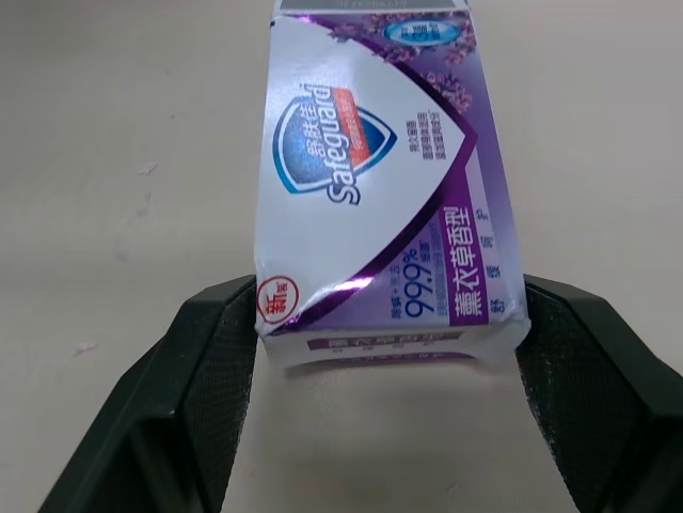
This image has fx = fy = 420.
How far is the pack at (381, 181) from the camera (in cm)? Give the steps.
Real size ≈ 5.5 cm
Opposite edges: (258, 185), (505, 178)
Size in pixels = sqrt((505 - 258)^2 + (185 - 178)^2) = 247 px
Distance = focal length * real size / size in pixels = 420 * 5.5 / 247 = 9.4 cm
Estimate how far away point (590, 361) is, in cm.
6.6
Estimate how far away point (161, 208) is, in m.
0.139
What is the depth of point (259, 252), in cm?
8.4
